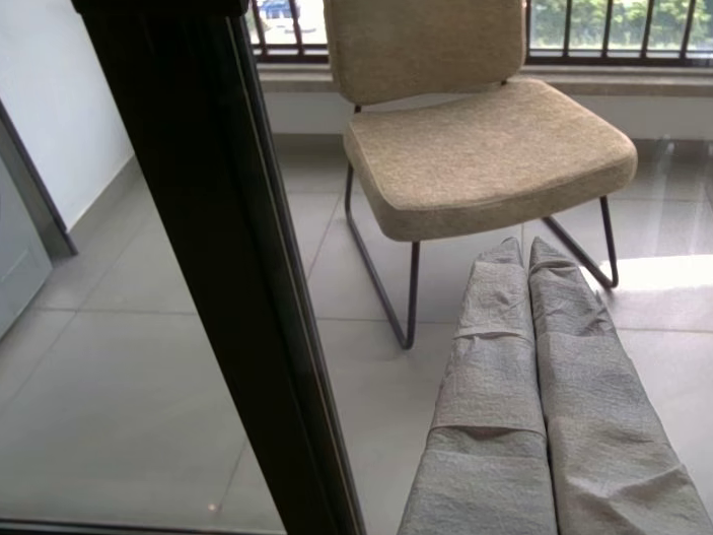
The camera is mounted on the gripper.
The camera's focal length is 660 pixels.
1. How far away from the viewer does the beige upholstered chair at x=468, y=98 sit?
5.7 ft
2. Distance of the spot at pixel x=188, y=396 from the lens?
5.1 ft
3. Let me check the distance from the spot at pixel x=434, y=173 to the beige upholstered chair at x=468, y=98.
1.3 ft
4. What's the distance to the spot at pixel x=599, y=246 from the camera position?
5.7 ft
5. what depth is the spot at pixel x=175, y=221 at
2.1 ft
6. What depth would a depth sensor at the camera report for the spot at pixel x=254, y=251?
2.2 ft
